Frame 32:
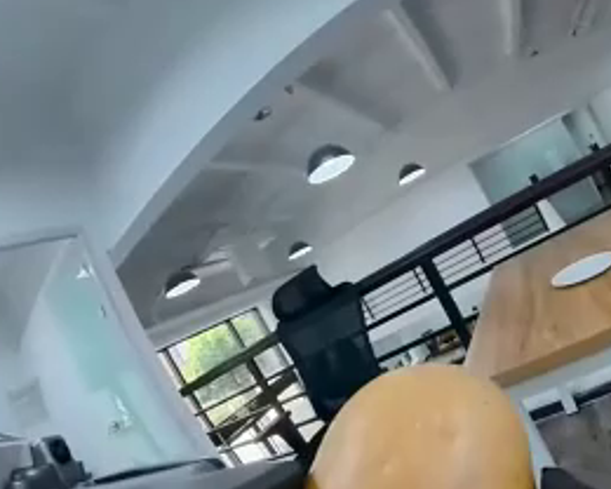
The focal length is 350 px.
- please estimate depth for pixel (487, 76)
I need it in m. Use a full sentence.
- From the lens, pixel (487, 76) is about 5.98m away.
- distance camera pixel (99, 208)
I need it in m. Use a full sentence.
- The image puts pixel (99, 208) at a depth of 2.94m.
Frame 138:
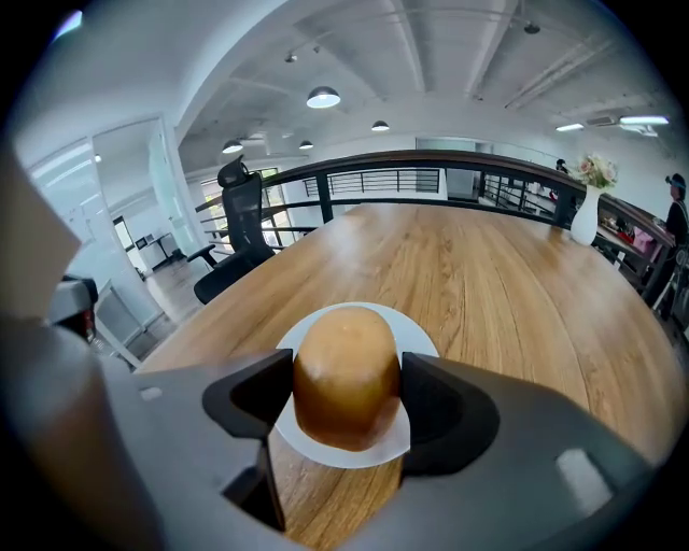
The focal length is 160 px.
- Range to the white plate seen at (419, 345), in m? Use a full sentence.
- The camera is separated from the white plate seen at (419, 345) by 0.14m.
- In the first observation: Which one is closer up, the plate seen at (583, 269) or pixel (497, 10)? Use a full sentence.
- Between the plate seen at (583, 269) and pixel (497, 10), the one that comes first in depth is the plate seen at (583, 269).
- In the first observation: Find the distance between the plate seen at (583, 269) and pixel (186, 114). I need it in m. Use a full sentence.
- The estimated distance from pixel (186, 114) to the plate seen at (583, 269) is 2.31m.
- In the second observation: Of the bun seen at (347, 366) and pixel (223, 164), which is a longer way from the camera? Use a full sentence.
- Given the bun seen at (347, 366) and pixel (223, 164), the farther one from the lens is pixel (223, 164).
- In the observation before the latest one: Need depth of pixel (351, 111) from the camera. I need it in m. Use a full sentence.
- By my estimate, pixel (351, 111) is 5.91m from the camera.
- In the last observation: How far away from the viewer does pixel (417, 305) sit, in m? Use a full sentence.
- The z-distance from the camera to pixel (417, 305) is 0.19m.
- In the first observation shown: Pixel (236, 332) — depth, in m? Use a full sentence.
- Pixel (236, 332) has a depth from the camera of 6.96m.
